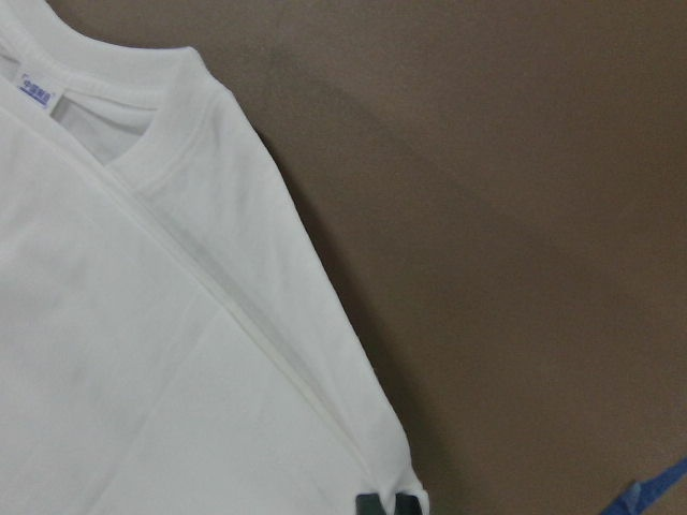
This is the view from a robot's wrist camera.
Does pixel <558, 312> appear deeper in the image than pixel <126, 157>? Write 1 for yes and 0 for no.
0

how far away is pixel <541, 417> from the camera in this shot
Roughly 20.1 centimeters

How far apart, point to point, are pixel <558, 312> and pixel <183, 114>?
Roughly 18.9 centimeters

